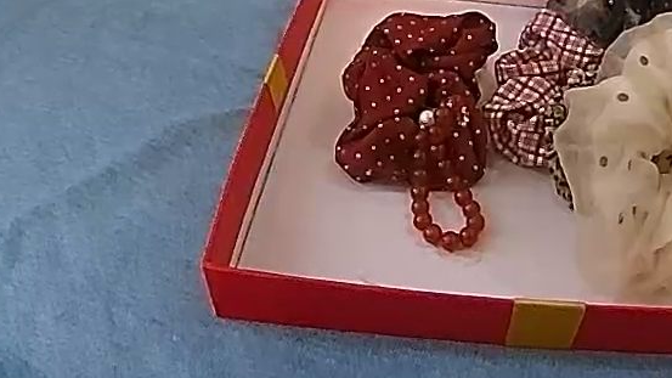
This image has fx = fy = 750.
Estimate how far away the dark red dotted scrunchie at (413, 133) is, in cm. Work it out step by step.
Physical size ≈ 5.8 cm
Opposite edges: (352, 124), (483, 133)
Size in pixels = √((483 − 352)² + (133 − 124)²) = 131 px
Depth = focal length × physical size / size in pixels = 750 × 5.8 / 131 = 33.2 cm
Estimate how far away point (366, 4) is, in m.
0.446
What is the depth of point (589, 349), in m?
0.251
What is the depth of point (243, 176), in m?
0.313
